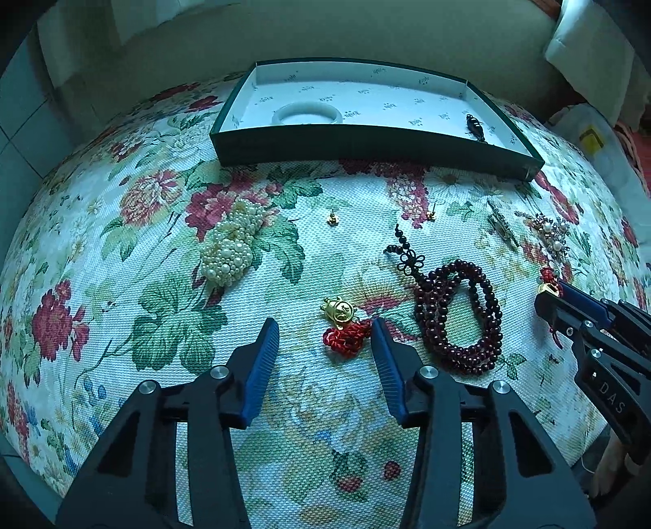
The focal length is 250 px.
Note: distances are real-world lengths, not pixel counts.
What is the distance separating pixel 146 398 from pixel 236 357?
1.52 inches

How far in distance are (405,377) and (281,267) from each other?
9.7cm

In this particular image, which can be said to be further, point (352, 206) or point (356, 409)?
point (352, 206)

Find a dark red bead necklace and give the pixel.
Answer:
(460, 313)

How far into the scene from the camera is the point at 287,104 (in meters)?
0.25

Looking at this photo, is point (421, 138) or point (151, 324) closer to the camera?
point (151, 324)

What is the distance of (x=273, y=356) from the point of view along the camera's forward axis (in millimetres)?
111

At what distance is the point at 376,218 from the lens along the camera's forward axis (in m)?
0.17

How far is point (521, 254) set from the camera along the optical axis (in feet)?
0.53

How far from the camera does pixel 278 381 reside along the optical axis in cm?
11.7

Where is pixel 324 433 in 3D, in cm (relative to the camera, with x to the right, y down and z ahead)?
(0.0, 8.6, 10.5)

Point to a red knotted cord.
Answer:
(347,339)

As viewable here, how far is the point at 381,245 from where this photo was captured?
15.9cm

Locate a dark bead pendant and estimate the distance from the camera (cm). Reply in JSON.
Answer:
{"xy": [475, 126], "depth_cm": 23.2}

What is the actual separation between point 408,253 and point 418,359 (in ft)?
0.23

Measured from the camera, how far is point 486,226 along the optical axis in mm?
172

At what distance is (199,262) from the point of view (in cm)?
14.9

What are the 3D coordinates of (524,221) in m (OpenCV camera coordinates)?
(0.186, -0.038, 0.178)

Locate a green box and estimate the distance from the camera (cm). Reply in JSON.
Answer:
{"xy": [366, 143], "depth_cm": 18.0}

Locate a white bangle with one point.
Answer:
(305,109)

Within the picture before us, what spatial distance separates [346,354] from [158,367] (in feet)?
0.36

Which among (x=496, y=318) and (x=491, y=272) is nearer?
(x=496, y=318)
